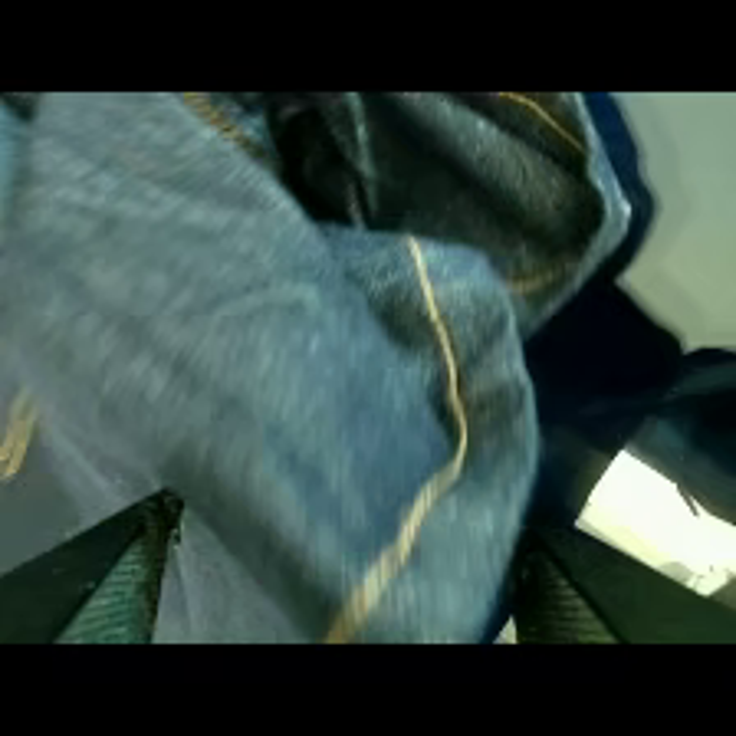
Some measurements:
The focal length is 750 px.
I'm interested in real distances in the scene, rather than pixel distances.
**The spot at (67, 586) and the spot at (60, 606): distance?**
0.7 cm.

**Give the depth of the spot at (589, 573) relative to the camera.**
14.9 cm.

**Compute the norm of the vector from the spot at (589, 573) to the spot at (70, 619).**
9.9 cm.

**Give me the depth of the spot at (60, 606).**
13.4 cm.

**What is the depth value of the spot at (93, 589)?**
14.3 cm.

